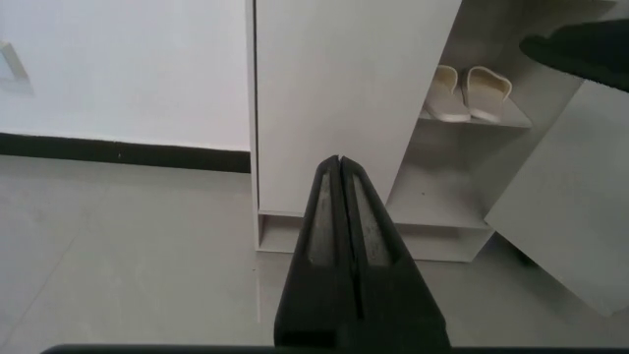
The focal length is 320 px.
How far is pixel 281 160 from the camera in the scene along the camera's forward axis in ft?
1.775

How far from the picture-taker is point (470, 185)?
2.543 ft

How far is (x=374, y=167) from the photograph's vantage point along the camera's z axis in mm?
561

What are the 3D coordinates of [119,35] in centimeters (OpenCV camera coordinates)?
(-40.6, -30.2, 67.6)

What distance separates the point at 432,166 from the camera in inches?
31.75

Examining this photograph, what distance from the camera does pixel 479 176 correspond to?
754 mm

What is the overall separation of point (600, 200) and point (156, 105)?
0.903 m

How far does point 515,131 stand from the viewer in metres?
0.637

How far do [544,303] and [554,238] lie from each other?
261mm

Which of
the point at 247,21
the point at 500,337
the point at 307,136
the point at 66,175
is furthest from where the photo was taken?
the point at 66,175

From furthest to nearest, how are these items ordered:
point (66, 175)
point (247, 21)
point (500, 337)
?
1. point (66, 175)
2. point (500, 337)
3. point (247, 21)

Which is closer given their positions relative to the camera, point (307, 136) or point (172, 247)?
point (307, 136)

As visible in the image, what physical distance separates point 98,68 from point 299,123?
0.541 m

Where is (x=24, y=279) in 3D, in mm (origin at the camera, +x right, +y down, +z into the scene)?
(-582, 201, 649)

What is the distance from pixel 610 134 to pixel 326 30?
1.433 ft

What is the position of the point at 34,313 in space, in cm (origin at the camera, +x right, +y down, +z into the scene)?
(-52.2, 25.1, 60.5)

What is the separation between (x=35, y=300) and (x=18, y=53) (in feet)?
1.714

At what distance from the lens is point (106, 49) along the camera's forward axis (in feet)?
2.281

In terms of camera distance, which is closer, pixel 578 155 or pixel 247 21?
pixel 247 21

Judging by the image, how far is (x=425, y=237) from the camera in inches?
31.70

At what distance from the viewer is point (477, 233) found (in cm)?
74.2

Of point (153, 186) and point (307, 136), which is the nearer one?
point (307, 136)

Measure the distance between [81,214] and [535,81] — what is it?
3.339 feet
